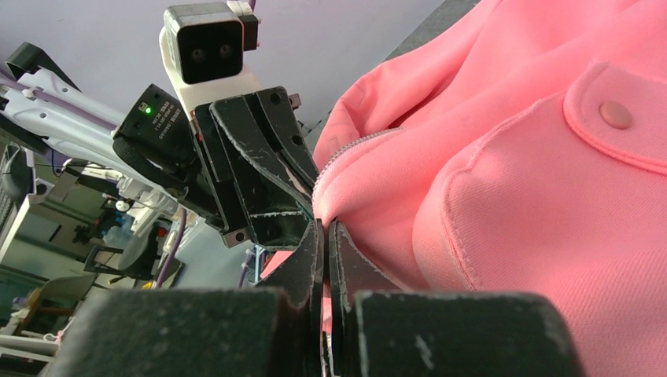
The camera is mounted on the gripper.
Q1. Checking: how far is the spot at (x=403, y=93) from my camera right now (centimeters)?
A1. About 43.0 centimeters.

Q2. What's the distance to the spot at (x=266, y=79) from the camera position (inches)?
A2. About 26.3 inches from the camera.

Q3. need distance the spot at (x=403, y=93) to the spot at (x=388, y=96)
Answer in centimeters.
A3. They're about 2.2 centimeters apart.

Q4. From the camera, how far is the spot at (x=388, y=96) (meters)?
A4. About 0.444 meters from the camera.

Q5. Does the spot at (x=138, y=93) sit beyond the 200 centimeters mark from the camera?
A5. no

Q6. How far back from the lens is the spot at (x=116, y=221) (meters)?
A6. I'd say 4.467 meters.

